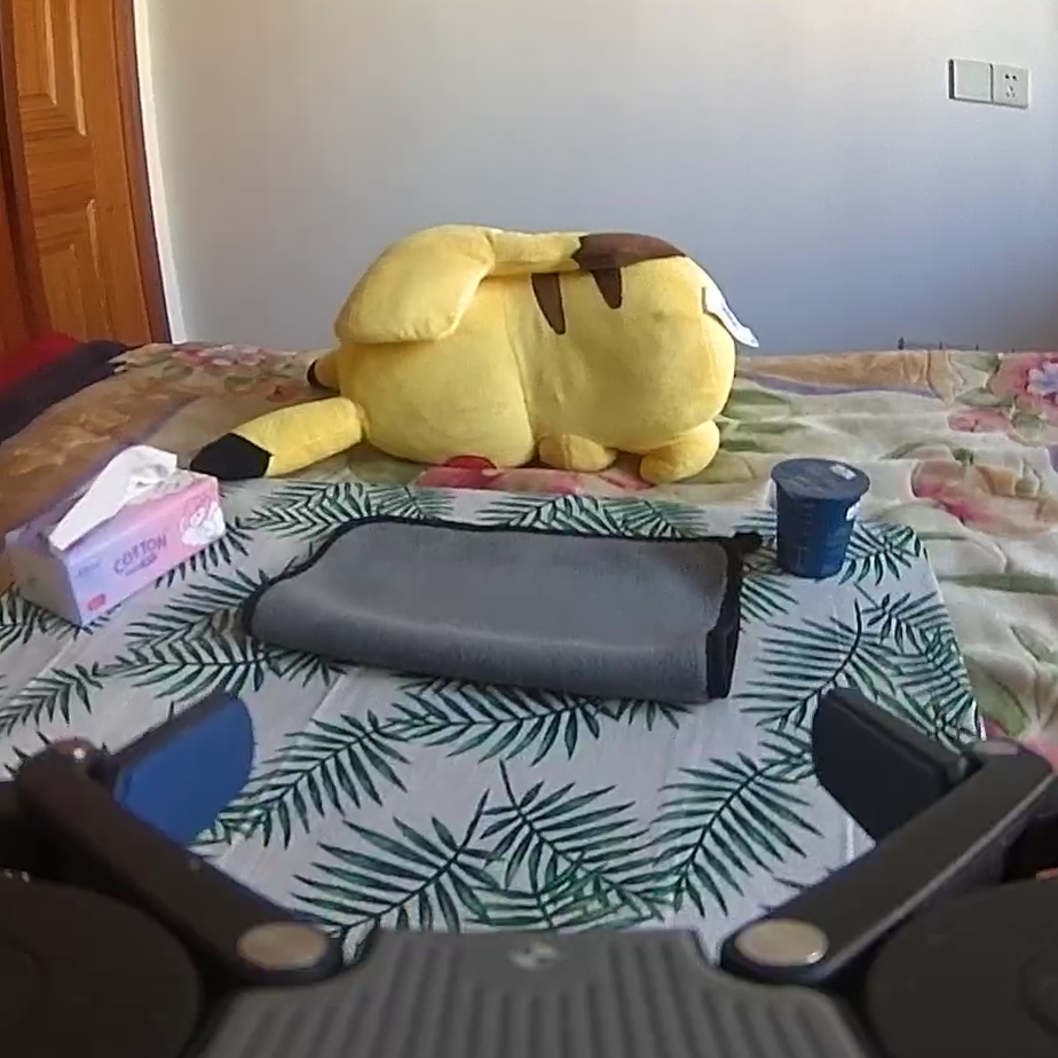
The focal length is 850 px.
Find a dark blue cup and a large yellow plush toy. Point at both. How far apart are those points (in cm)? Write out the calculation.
Dark blue cup: at (815, 494), depth ≈ 52.9 cm
Large yellow plush toy: at (567, 348), depth ≈ 75.1 cm
Gap across the image ≈ 20.2 cm
Depth gap = 75.1 - 52.9 = 22.2 cm
Total distance = sqrt(gap across the image^2 + depth gap^2) = sqrt(20.2^2 + 22.2^2) = 30.0 cm
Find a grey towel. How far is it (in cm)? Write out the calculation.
Location: (567, 613)
Edge pixels: (254, 596), (739, 620)
Size in pixels = sqrt((739 - 254)^2 + (620 - 596)^2) = 486 px
True size ≈ 29.5 cm
Depth = focal length * true size / size in pixels = 850 * 29.5 / 486 = 51.6 cm
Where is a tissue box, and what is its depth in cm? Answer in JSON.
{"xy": [160, 529], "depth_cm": 57.2}
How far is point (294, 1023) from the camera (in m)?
0.048
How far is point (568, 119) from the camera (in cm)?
160.0
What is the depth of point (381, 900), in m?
0.326
